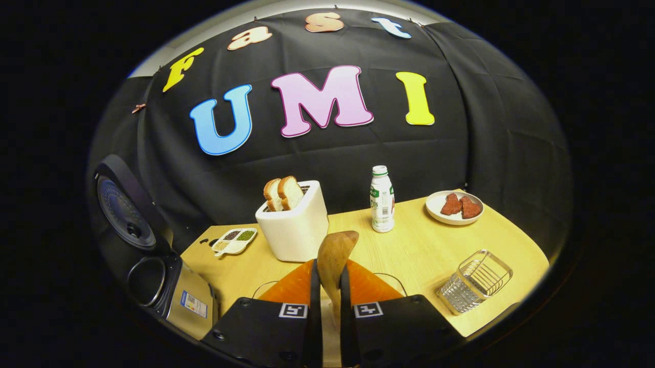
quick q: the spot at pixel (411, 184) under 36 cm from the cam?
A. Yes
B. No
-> B
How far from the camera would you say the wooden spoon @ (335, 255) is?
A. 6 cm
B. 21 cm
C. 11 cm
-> C
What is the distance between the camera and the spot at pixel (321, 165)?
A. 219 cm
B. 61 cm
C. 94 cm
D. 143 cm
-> B
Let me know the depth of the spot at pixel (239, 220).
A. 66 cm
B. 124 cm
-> A
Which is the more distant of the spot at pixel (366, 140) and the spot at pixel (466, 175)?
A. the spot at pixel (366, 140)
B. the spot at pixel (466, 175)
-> B
